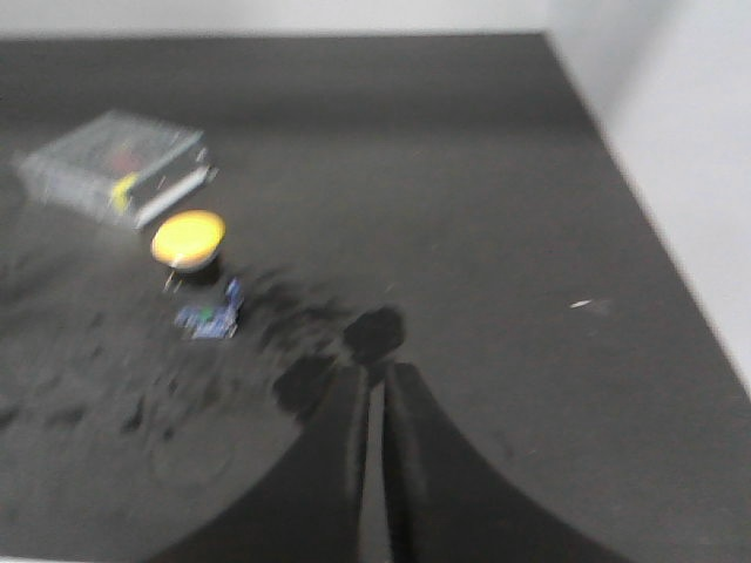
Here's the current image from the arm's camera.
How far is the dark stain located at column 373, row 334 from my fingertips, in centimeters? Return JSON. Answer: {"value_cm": 25.9}
